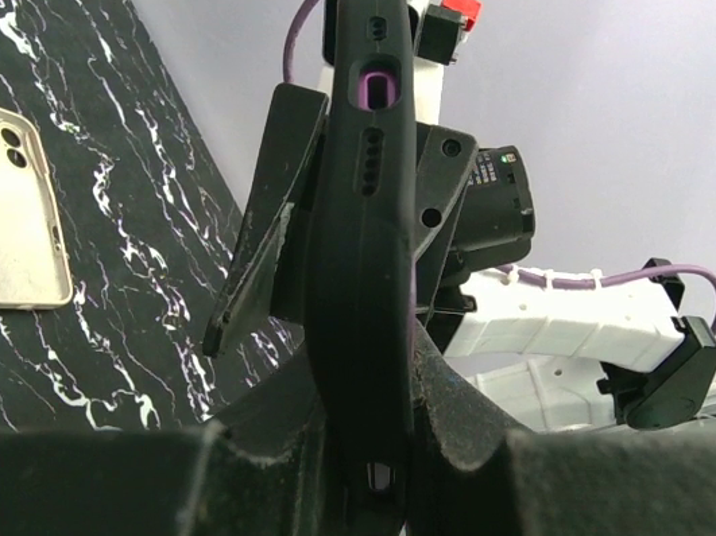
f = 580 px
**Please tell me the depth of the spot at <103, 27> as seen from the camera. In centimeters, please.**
61.5 centimeters

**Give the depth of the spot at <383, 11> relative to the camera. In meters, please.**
0.104 meters

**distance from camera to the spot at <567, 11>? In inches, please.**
26.1 inches

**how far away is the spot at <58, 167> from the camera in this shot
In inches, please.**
18.8 inches

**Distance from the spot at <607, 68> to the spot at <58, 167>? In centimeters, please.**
59.3 centimeters

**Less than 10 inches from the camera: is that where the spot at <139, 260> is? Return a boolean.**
false

